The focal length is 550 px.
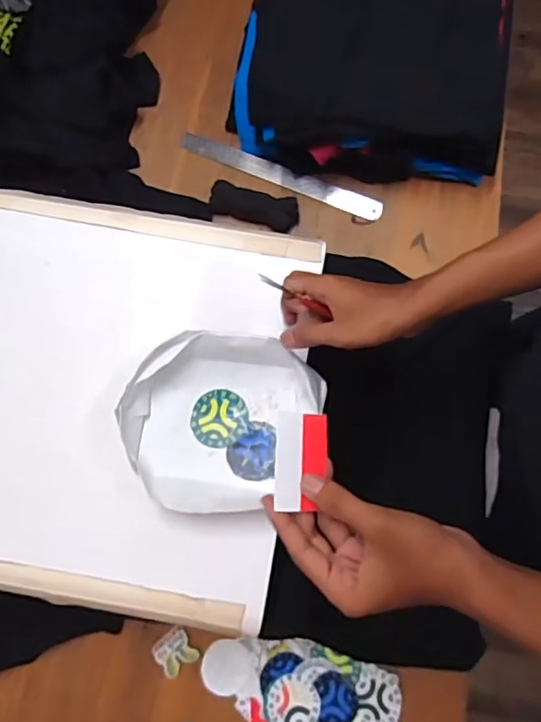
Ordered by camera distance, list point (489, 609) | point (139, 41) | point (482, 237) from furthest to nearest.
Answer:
point (139, 41)
point (482, 237)
point (489, 609)

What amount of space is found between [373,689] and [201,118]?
79.3 cm

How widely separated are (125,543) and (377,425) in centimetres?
33.9

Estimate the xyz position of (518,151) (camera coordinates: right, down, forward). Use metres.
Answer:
(0.768, -0.652, 1.561)

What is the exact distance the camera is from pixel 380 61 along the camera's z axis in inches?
30.01

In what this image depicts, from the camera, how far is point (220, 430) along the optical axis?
580 millimetres

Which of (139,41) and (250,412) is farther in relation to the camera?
(139,41)

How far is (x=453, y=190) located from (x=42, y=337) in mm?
582

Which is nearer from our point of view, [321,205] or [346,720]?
[346,720]

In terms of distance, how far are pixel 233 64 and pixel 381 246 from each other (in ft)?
1.337

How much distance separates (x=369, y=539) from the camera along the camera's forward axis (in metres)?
0.401

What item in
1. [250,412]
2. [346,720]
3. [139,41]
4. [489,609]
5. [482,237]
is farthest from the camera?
[139,41]

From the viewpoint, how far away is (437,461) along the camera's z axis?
0.736 meters

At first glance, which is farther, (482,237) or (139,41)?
(139,41)

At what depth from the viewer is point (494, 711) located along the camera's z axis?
135.9 centimetres

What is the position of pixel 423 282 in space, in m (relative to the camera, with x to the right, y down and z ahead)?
(0.137, -0.073, 0.470)

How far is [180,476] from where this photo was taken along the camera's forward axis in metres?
0.574

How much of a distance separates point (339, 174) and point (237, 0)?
38.5 cm

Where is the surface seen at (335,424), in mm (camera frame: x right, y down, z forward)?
(90, 75, 743)

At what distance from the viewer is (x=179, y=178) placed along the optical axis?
80.9 centimetres

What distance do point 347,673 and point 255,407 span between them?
336mm

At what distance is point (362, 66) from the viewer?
0.759 m

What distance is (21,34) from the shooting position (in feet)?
2.546
